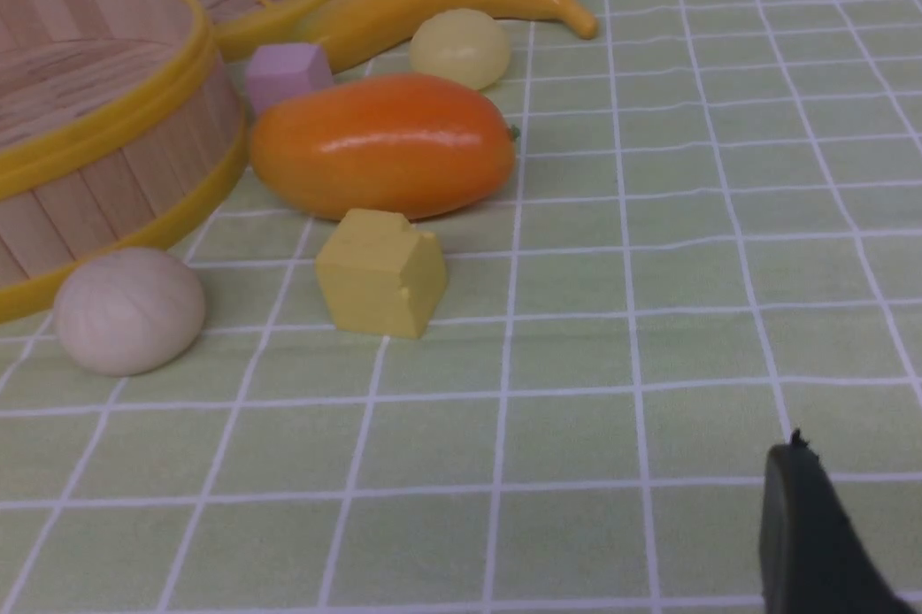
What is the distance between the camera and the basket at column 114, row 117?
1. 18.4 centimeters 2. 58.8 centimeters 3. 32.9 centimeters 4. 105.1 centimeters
3. 32.9 centimeters

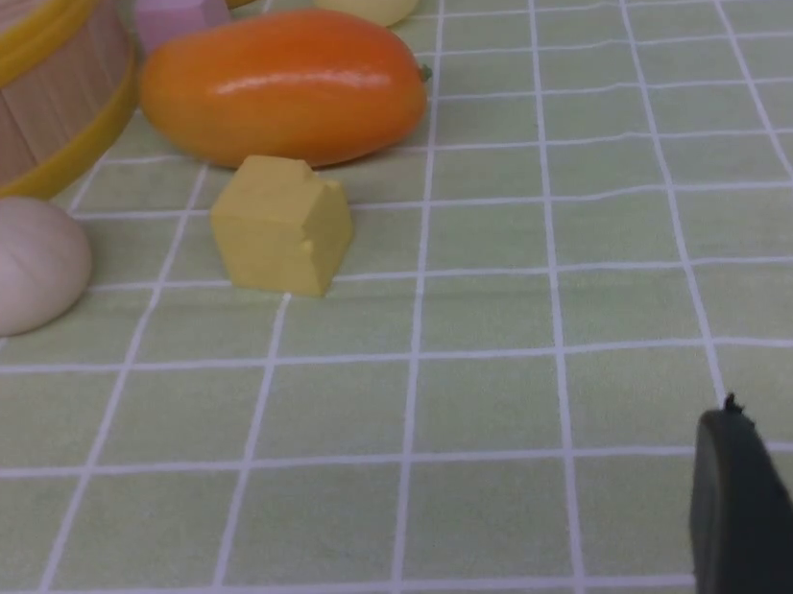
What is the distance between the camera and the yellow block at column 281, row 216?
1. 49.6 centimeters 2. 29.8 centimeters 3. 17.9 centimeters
2. 29.8 centimeters

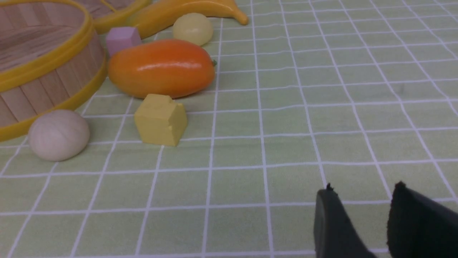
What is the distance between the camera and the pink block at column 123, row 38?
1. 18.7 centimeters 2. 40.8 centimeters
2. 40.8 centimeters

